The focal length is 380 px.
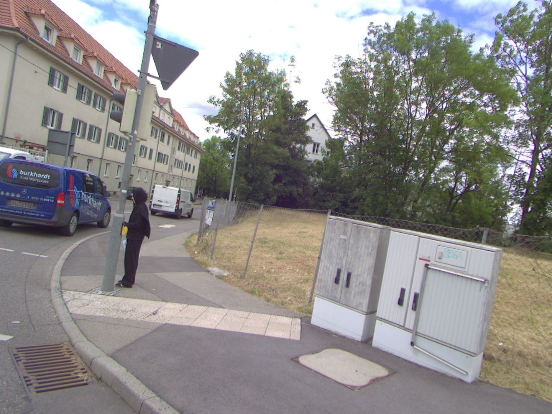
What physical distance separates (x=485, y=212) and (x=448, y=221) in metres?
7.29

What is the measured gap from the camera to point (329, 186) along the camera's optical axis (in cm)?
3411

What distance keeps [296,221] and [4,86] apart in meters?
19.9

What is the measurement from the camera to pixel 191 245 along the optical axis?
11.8 meters

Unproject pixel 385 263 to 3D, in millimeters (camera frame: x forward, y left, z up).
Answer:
(4668, -1359, -673)

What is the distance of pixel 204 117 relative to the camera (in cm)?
2783

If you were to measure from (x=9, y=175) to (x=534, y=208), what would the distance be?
19922mm

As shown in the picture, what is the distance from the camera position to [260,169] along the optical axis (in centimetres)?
2688

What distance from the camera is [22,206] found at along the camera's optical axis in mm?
9628

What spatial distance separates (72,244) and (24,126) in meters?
21.2

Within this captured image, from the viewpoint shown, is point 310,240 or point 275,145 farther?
point 275,145

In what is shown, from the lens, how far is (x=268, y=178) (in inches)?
1068

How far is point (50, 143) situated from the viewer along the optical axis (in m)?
27.8

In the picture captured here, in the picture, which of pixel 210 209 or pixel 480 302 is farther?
pixel 210 209

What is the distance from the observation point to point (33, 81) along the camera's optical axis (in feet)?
86.1

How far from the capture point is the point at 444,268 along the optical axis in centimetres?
398

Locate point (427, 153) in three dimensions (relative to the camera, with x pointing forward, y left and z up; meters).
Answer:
(32.48, -13.04, 4.46)

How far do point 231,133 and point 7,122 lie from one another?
566 inches

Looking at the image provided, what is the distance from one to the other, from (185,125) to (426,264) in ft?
261

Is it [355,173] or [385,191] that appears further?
[355,173]

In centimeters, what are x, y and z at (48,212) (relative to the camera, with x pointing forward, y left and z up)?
(963, 573, -14)

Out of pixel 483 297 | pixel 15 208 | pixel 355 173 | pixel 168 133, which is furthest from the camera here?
pixel 168 133

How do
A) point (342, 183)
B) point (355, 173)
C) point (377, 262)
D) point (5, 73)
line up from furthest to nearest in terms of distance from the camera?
point (342, 183)
point (355, 173)
point (5, 73)
point (377, 262)
